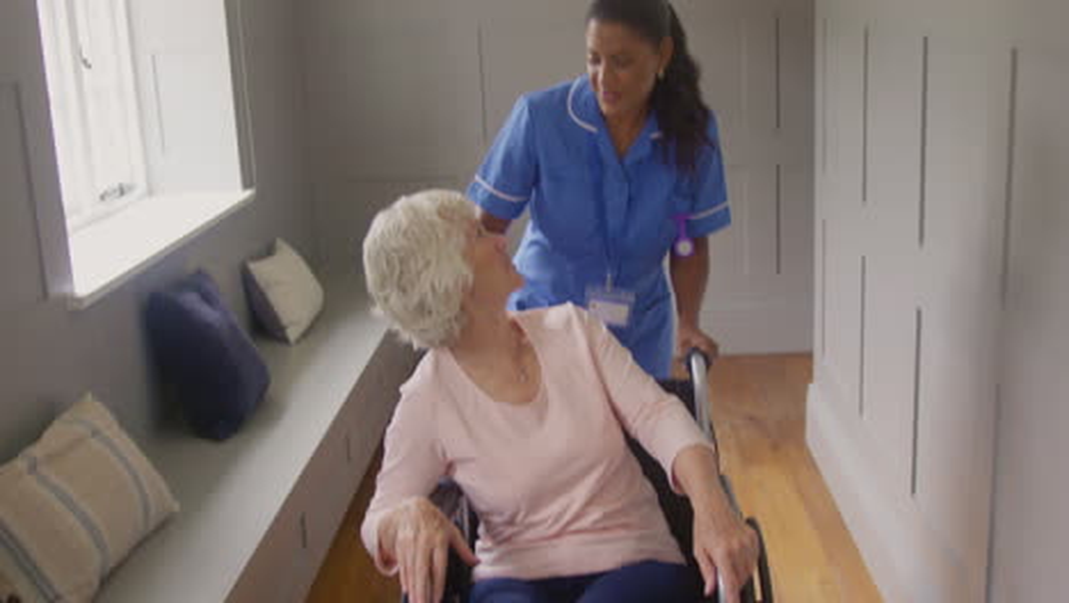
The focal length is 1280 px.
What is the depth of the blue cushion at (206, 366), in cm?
299.6
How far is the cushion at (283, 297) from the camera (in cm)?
378.5
